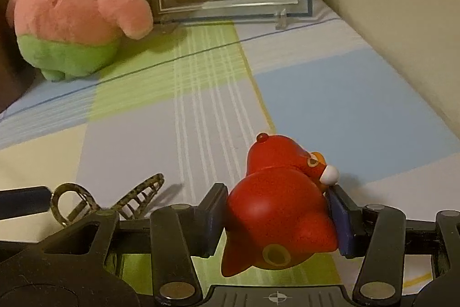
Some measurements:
(1) Where the pink star plush toy near (71, 15) is the reference, is the red toy near (278, 223) right or left of it in the photo?
Solution: Right.
(2) Does the red toy near (278, 223) measure wider than 2cm?
Solution: Yes.
(3) For reaching the red toy near (278, 223), does the pink star plush toy near (71, 15) go up or down in the picture?
Solution: Down.
(4) Does the red toy near (278, 223) lie closer to the camera than the pink star plush toy near (71, 15), or farther from it?
Solution: Closer.
